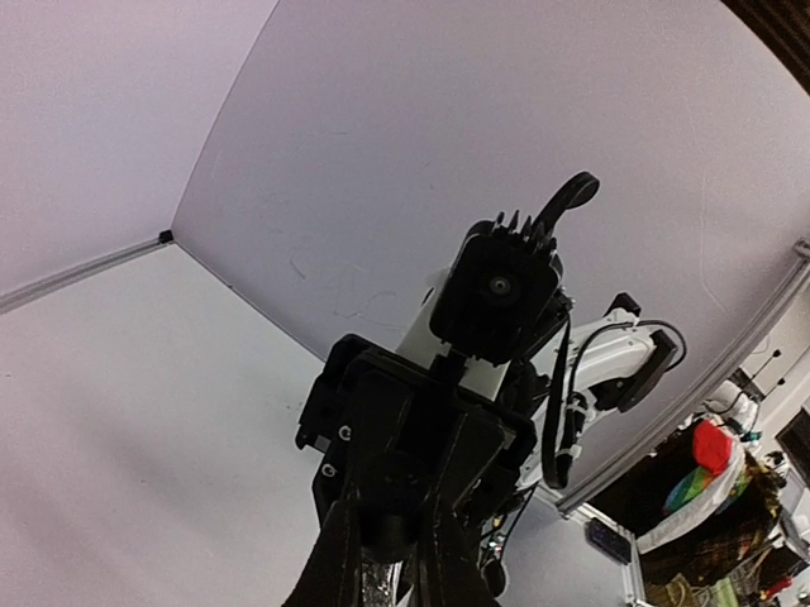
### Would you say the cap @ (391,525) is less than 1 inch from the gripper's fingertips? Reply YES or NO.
YES

